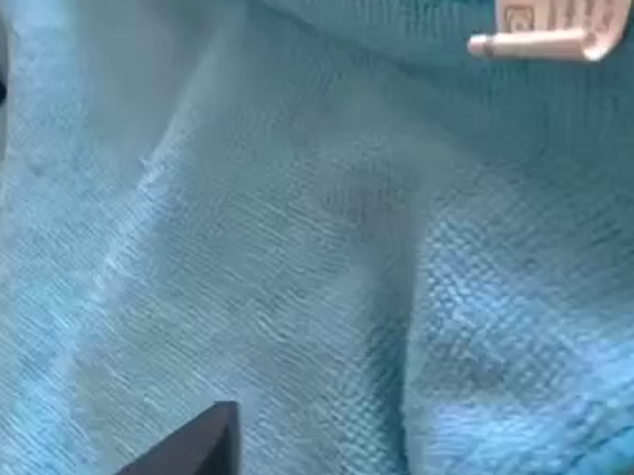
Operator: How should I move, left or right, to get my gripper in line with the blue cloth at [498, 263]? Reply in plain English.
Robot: Measured against the claw, the blue cloth at [498, 263] lies right.
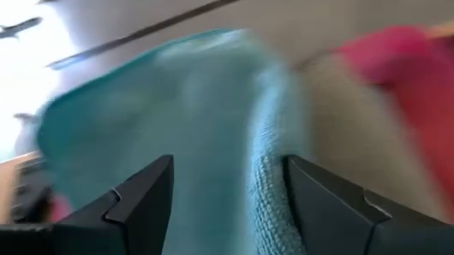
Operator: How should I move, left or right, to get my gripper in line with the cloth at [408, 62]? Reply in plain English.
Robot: Measured against the claw, the cloth at [408, 62] lies right.
